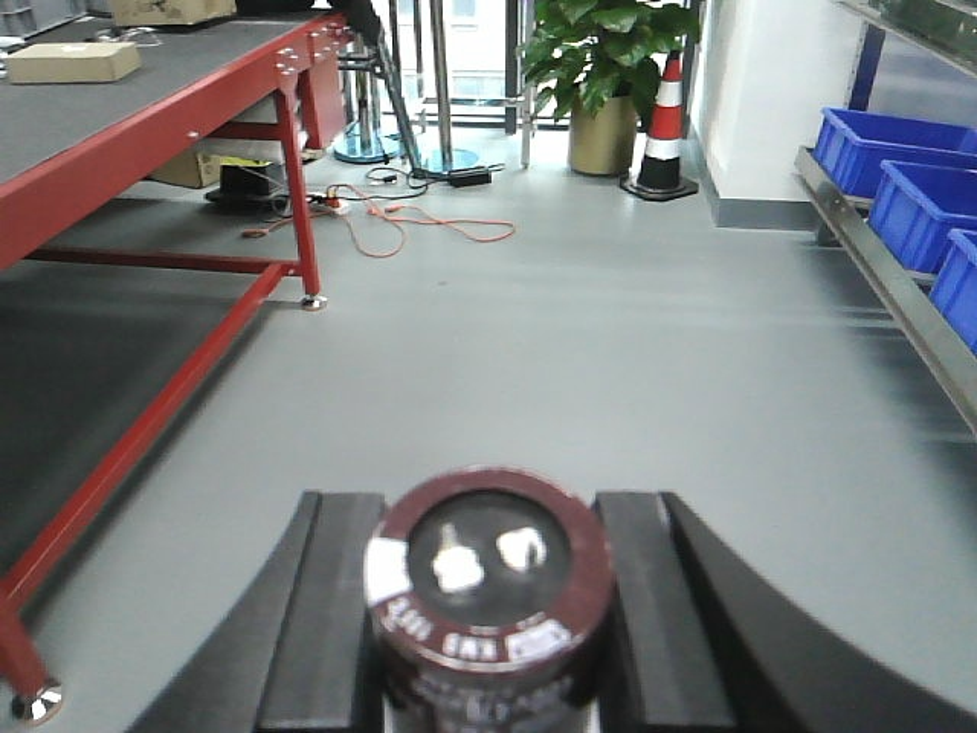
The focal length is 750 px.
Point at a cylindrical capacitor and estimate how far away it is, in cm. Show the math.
Position in the image: (490, 579)
Edges: (367, 600), (611, 600)
Span in the image = 611 − 367 = 244 px
Physical span ≈ 2.9 cm
Depth = focal length × physical span ÷ span in the image = 750 × 2.9 ÷ 244 = 8.9 cm
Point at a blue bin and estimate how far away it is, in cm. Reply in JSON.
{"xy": [857, 141], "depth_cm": 202.3}
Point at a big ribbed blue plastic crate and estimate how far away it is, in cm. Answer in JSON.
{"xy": [951, 297], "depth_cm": 153.1}
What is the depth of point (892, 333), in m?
2.122
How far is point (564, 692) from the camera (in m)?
0.092
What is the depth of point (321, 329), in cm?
219.3
